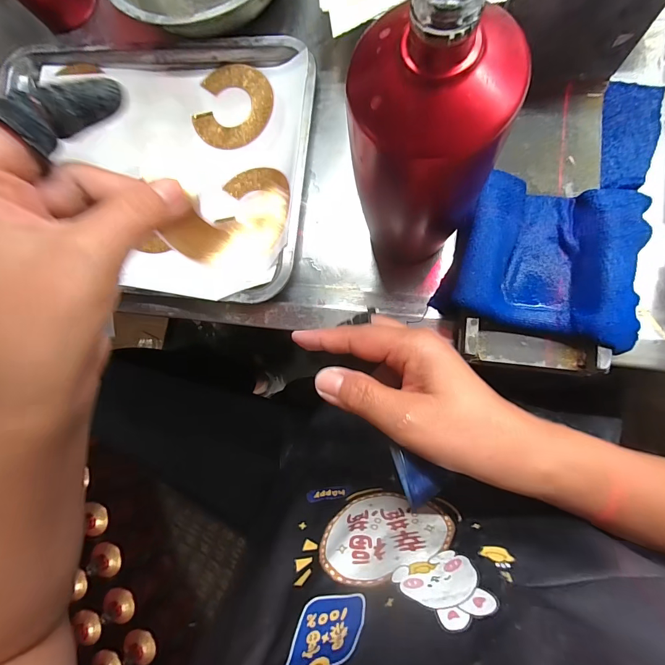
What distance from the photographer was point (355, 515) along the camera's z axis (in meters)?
0.25

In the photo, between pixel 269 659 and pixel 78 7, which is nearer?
pixel 269 659

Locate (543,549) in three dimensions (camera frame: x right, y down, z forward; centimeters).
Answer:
(11.1, 11.4, 18.8)

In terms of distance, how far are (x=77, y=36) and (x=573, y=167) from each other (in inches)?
21.09

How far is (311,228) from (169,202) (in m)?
0.18

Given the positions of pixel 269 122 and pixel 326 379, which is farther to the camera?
pixel 269 122

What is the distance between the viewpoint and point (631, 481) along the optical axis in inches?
7.37

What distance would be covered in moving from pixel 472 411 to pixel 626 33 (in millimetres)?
298

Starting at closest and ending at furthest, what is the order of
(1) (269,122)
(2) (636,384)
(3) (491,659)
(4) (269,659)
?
(3) (491,659) → (4) (269,659) → (1) (269,122) → (2) (636,384)

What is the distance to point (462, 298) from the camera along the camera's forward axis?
26.6cm

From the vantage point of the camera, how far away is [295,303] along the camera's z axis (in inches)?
12.89

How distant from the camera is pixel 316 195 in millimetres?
341

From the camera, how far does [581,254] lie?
0.27 metres

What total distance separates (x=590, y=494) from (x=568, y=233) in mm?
186

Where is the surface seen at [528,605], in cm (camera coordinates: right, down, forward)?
(8.4, 11.7, 15.3)

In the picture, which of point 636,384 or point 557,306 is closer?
point 557,306

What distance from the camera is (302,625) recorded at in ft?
0.60

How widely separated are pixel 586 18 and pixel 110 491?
1063mm

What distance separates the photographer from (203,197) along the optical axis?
0.35m

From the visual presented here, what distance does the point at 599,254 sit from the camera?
0.837 feet

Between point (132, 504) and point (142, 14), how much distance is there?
931mm

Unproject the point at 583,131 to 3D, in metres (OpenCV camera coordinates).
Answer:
(0.209, -0.168, 0.299)

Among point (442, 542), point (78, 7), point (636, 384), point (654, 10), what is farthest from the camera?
point (636, 384)
